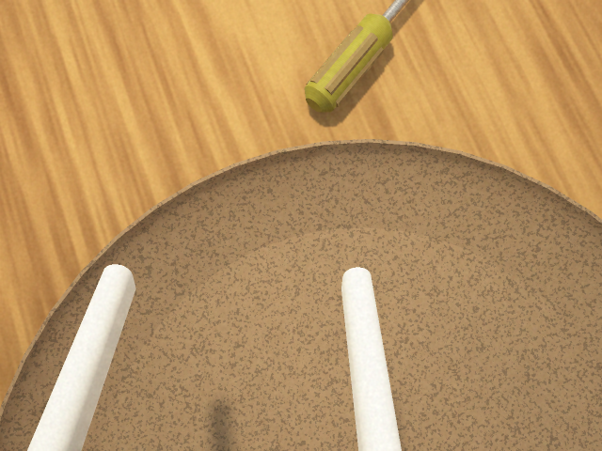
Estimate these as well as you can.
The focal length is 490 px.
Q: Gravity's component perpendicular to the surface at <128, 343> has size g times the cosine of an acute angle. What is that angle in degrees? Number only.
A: 23
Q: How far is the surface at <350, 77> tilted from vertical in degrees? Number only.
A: 37
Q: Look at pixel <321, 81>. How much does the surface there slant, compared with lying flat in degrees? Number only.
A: 8
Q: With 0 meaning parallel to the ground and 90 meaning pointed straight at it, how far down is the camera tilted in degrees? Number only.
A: 79
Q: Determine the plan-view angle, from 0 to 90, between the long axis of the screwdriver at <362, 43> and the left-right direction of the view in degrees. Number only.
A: 52
